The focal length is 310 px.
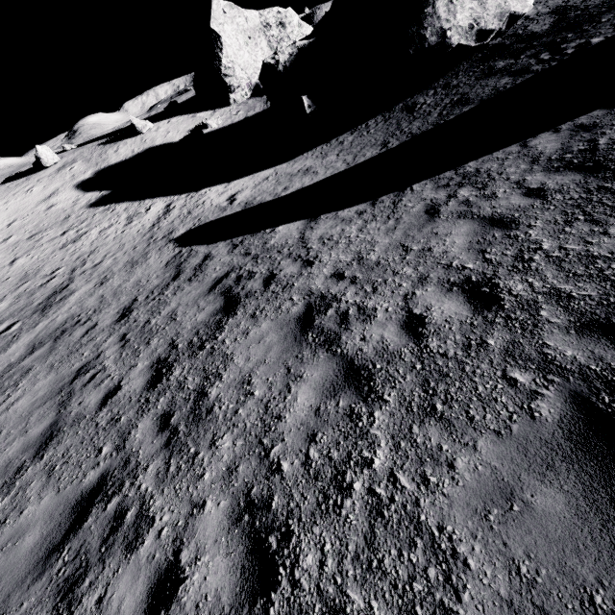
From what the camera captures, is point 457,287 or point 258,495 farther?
point 457,287

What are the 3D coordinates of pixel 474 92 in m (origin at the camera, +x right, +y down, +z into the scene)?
(7.01, -9.04, 12.94)

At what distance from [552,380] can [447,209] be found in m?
4.94

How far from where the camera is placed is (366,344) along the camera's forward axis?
454cm

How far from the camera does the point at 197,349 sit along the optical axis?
625 centimetres

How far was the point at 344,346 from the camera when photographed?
4.68 metres

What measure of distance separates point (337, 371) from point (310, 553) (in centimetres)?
209

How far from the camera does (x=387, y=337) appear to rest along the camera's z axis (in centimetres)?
448

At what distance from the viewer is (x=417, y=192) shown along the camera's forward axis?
8391 millimetres

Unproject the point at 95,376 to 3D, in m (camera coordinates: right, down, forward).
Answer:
(-4.73, 1.54, 6.87)

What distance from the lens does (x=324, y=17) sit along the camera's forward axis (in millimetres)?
18266

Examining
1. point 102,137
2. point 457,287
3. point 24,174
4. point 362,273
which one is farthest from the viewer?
point 102,137

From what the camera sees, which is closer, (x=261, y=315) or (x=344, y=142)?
(x=261, y=315)

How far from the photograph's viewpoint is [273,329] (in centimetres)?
579

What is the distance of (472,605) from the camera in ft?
6.87

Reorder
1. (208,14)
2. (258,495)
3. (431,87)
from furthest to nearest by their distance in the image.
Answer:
(208,14) → (431,87) → (258,495)

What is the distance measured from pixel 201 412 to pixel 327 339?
2.24 m

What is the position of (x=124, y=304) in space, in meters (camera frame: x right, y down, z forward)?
(-5.84, -0.11, 9.80)

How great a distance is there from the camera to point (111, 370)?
683 cm

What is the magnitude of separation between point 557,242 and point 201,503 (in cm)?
602

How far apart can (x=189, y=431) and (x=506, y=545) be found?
3.88 m

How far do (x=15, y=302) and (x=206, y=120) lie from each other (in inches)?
925

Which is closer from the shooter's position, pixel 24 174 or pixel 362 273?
pixel 362 273
